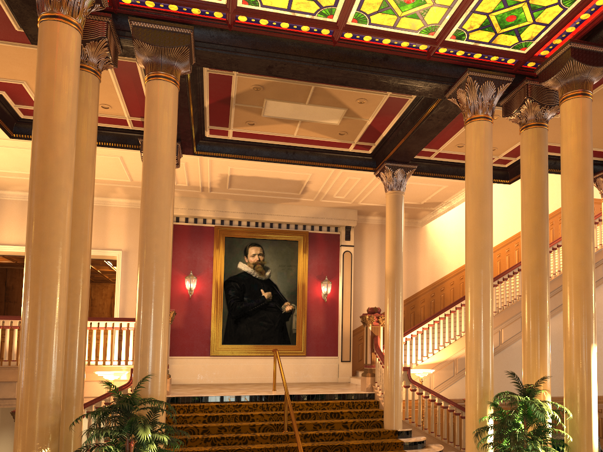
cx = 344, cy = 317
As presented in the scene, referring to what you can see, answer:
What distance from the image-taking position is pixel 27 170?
1125cm

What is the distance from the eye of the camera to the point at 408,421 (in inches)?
376

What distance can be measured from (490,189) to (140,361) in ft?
15.3

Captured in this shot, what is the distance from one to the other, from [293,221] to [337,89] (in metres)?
6.52

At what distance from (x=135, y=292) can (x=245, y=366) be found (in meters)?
3.44

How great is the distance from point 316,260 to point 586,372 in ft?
31.0

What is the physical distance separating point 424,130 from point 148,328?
5335 mm

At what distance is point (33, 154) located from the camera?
455 cm

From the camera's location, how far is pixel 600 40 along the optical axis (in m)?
6.06

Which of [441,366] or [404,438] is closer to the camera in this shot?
[404,438]

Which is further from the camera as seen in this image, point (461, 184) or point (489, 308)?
point (461, 184)

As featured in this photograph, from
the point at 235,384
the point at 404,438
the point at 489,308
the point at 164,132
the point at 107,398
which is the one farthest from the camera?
the point at 235,384

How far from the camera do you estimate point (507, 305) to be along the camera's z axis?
12189mm

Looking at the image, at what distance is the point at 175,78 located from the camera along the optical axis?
18.8 ft

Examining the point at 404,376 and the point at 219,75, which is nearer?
the point at 219,75

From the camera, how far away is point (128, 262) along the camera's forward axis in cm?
1329

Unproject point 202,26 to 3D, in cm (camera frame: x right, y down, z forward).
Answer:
(-167, -338, 596)

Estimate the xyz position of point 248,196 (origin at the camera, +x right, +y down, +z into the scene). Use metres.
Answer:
(-2.43, -3.08, 13.04)

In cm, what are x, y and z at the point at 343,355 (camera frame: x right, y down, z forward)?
(6, 107, 1417)

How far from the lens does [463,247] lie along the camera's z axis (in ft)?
51.4

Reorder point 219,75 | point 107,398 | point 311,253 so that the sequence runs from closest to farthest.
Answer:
point 219,75
point 107,398
point 311,253

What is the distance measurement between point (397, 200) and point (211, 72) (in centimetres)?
405

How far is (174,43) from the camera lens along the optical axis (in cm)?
556
